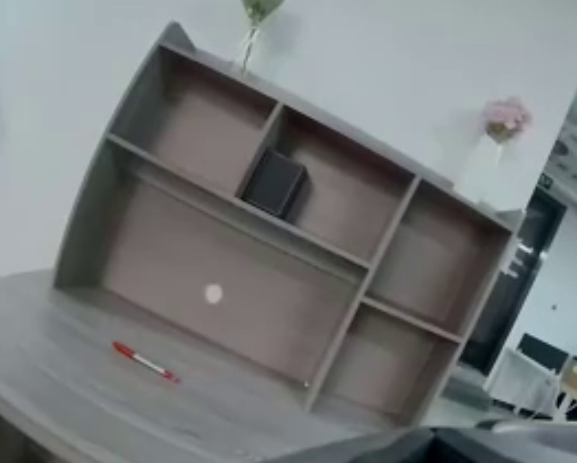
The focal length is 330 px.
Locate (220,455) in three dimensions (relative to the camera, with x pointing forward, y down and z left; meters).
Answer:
(0.321, 0.226, 0.087)

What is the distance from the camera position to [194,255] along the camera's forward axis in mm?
582

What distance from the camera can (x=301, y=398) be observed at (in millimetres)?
498

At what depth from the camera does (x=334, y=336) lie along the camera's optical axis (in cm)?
48.9

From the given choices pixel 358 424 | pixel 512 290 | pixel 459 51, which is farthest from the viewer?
pixel 512 290

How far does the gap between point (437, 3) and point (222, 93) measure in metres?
0.43

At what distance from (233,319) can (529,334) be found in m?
2.72

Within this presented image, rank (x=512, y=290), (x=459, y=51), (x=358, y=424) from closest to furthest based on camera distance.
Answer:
1. (x=358, y=424)
2. (x=459, y=51)
3. (x=512, y=290)

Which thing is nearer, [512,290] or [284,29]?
[284,29]

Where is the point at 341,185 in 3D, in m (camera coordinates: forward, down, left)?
(0.548, -0.077, -0.083)

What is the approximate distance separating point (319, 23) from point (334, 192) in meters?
0.32

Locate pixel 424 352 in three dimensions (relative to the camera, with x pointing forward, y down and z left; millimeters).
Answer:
(522, 215, -228)

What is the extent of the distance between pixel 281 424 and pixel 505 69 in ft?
2.40

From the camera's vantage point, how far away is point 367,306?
538 mm

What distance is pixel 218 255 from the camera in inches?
22.65

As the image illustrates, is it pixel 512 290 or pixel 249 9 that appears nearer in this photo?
pixel 249 9

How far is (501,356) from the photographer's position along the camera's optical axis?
8.025 ft

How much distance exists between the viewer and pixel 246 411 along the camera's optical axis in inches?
16.39

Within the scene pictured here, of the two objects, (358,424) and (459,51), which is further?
(459,51)

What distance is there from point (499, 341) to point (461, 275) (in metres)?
2.69

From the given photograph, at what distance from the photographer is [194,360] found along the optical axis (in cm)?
49.5

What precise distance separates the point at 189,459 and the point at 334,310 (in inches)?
12.57

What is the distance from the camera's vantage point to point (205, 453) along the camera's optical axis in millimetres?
317
